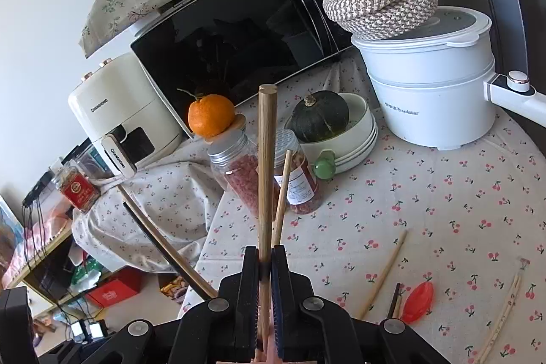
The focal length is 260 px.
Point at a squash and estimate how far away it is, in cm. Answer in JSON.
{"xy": [319, 118], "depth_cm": 38.3}
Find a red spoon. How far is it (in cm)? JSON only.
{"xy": [420, 299], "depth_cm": 20.9}
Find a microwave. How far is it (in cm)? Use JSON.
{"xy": [255, 26], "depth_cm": 44.7}
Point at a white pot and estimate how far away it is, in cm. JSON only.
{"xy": [436, 83], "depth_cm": 25.8}
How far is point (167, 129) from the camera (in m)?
0.61
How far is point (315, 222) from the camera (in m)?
0.37
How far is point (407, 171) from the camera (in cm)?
34.7
